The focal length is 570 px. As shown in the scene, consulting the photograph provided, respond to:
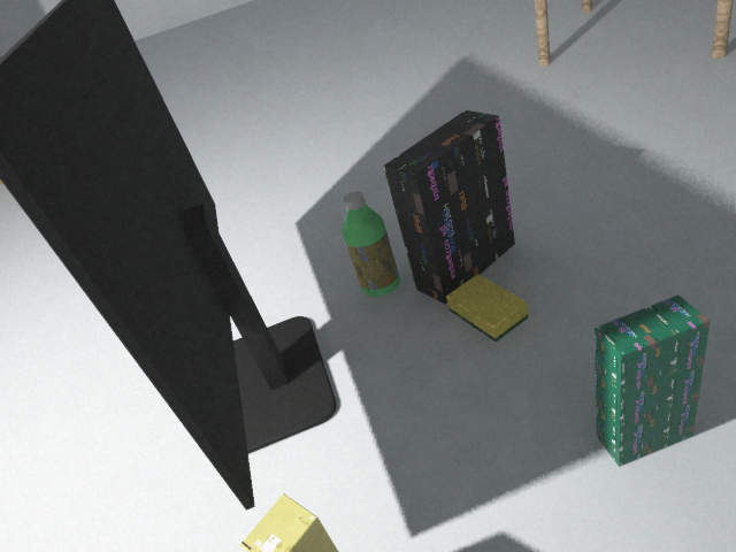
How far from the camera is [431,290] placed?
848 mm

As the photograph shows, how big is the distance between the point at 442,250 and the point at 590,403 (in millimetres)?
276

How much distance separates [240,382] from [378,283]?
253mm

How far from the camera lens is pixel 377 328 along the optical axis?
0.841 m

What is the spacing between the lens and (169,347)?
1.391ft

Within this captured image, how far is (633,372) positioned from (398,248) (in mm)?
531

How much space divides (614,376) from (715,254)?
38.9 centimetres

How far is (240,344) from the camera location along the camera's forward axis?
877 millimetres

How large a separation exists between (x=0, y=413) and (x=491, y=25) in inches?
64.91

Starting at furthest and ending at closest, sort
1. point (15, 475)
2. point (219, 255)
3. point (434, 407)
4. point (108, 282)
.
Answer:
1. point (15, 475)
2. point (434, 407)
3. point (219, 255)
4. point (108, 282)

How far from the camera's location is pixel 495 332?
0.749m

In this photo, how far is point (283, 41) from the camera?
2292mm

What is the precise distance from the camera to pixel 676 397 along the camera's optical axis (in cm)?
54.1

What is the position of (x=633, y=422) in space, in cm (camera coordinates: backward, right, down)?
(-54.5, 25.5, 14.1)

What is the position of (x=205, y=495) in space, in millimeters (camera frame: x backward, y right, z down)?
(-690, -198, 267)

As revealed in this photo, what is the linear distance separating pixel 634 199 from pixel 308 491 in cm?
67.8

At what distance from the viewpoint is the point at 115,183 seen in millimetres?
450

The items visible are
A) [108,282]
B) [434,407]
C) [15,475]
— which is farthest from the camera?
[15,475]

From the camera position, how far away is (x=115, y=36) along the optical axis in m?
0.677

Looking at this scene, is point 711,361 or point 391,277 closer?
point 711,361

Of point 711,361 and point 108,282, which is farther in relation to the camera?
point 711,361

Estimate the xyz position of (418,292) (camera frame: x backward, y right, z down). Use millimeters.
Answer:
(-880, 78, 26)

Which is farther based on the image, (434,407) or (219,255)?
(434,407)
